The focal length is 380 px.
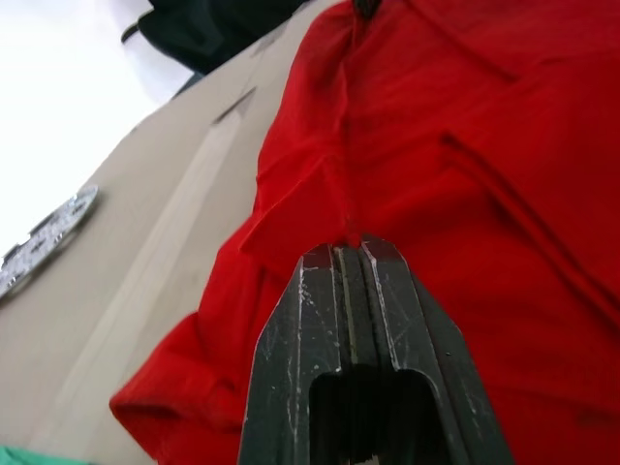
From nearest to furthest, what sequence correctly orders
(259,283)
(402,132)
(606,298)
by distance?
1. (606,298)
2. (259,283)
3. (402,132)

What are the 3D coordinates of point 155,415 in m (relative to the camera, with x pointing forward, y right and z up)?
(0.127, -0.052, -0.062)

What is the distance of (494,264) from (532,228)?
1.5 centimetres

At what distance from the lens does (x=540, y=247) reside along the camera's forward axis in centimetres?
10.4

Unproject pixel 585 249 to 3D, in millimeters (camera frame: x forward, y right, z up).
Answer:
(96, 70, -5)

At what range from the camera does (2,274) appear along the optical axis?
490 mm

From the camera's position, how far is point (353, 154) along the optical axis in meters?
0.190

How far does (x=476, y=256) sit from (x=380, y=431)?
68mm

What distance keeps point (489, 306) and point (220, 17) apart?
105.1cm

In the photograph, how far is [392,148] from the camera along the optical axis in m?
0.176

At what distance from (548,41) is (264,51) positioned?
46.4cm

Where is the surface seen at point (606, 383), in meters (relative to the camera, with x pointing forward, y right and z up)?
(0.082, 0.065, -0.033)

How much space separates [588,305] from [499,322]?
2.1 cm

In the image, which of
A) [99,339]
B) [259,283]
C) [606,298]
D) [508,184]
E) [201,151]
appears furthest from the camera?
[201,151]

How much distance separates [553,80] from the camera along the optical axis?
0.141 meters

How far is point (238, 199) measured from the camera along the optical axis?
0.247 m

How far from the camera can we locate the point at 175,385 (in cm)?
12.5

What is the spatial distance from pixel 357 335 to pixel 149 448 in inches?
4.05

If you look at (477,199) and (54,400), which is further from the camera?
(54,400)

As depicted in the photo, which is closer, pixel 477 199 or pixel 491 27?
pixel 477 199

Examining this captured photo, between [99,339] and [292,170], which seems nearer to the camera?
[292,170]

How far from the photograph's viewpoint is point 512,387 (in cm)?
8.8

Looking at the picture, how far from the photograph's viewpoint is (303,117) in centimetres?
21.0
